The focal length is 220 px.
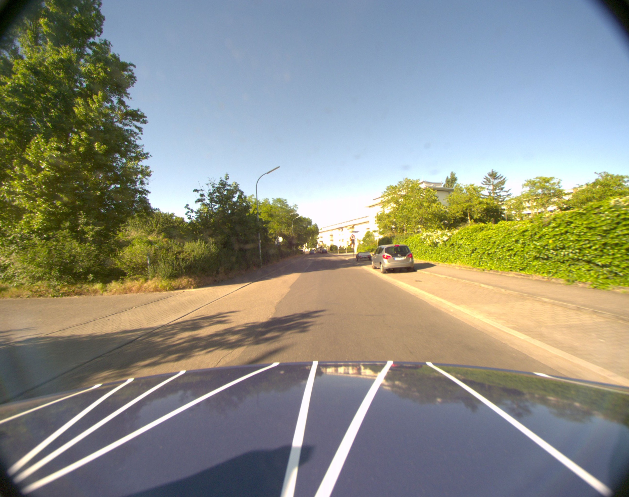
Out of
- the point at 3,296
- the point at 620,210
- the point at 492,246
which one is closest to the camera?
the point at 620,210

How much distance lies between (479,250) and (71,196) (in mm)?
18646

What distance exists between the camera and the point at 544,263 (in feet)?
23.4

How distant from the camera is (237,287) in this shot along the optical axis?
35.5ft

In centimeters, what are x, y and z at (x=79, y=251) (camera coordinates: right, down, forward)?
(-974, 2, 911)

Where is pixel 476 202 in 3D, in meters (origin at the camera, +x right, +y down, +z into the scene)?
(33.31, -10.00, 45.69)

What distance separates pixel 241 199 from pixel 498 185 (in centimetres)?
7313

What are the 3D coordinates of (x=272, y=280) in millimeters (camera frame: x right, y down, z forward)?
(-2541, 1712, 12890)

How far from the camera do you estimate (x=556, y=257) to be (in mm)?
6625

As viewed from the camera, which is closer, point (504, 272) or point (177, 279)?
point (504, 272)

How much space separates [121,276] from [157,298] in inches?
177

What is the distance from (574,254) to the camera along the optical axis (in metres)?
6.02

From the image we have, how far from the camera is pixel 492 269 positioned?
9199 mm

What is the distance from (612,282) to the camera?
17.8ft

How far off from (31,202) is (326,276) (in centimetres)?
1390

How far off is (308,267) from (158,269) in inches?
478

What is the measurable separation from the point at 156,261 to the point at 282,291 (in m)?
5.84

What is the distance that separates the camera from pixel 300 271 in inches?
645

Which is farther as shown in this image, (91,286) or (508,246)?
(91,286)

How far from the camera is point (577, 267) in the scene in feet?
20.1

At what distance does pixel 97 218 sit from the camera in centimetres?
1170

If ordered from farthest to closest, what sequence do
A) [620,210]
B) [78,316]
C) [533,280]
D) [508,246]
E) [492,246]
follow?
[492,246], [508,246], [533,280], [78,316], [620,210]

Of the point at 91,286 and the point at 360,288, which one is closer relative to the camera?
the point at 360,288
